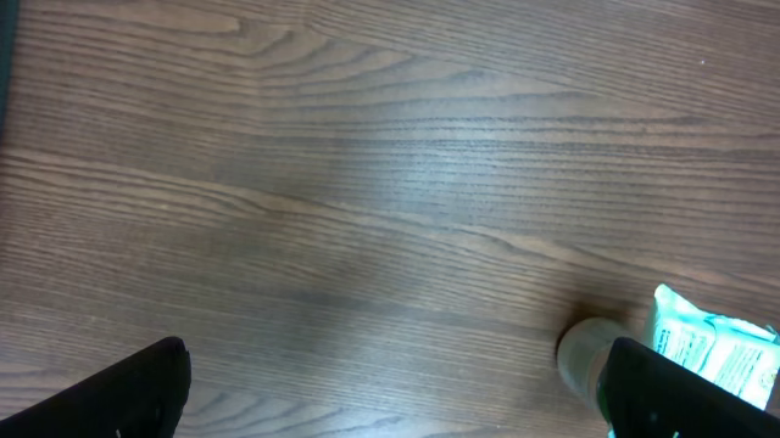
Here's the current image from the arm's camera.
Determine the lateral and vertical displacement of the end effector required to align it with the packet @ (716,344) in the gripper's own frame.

right 181 mm and down 85 mm

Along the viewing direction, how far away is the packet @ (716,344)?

217 mm

